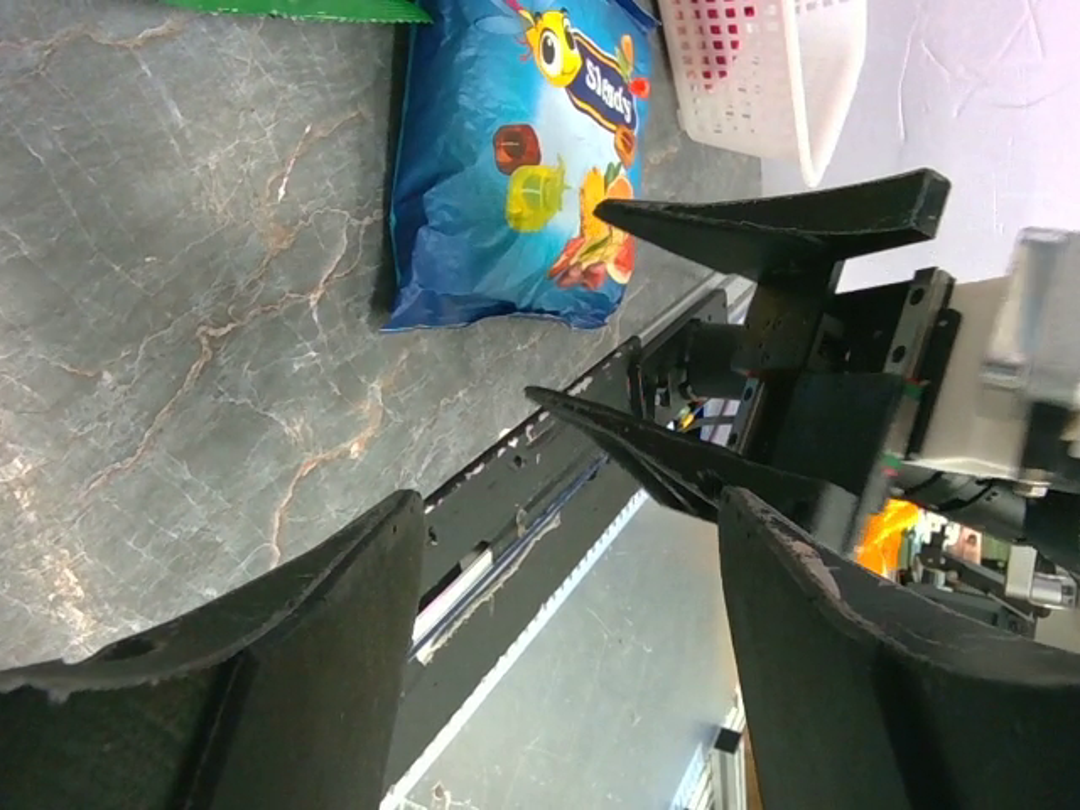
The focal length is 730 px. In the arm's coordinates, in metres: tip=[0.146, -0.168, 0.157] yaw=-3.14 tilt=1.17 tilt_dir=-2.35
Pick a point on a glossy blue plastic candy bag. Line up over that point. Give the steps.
Glossy blue plastic candy bag: pixel (523, 105)
Spot straight below the gripper: (143, 426)
Gap right in the image ≈ 0.153 m
Gap up in the image ≈ 0.120 m
Image right, in the arm's axes = (cos(yaw), sin(yaw)) = (cos(-3.14), sin(-3.14)) = (-1.000, -0.002)
Image up, in the arm's axes = (-sin(yaw), cos(yaw)) = (0.002, -1.000)
Move = gap right · image right + gap up · image up = 0.153 · (-1.000, -0.002) + 0.120 · (0.002, -1.000) = (-0.153, -0.120) m
Target = tip + move = (0.146, -0.168) + (-0.153, -0.120) = (-0.007, -0.288) m
Distance to move = √((-0.153)² + (-0.120)²) = 0.194 m
Lined up to begin with (within 0.02 m)? 0.194 ≥ 0.02, so no
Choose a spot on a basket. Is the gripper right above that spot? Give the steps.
Basket: pixel (768, 54)
Spot straight below the gripper: (143, 426)
Gap right in the image ≈ 0.380 m
Gap up in the image ≈ 0.191 m
Image right, in the arm's axes = (cos(yaw), sin(yaw)) = (cos(-3.14), sin(-3.14)) = (-1.000, -0.002)
Image up, in the arm's axes = (-sin(yaw), cos(yaw)) = (0.002, -1.000)
Move = gap right · image right + gap up · image up = 0.380 · (-1.000, -0.002) + 0.191 · (0.002, -1.000) = (-0.380, -0.192) m
Target = tip + move = (0.146, -0.168) + (-0.380, -0.192) = (-0.234, -0.360) m
Distance to move = √((-0.380)² + (-0.192)²) = 0.426 m
Lined up (within 0.02 m)? 0.426 ≥ 0.02, so no
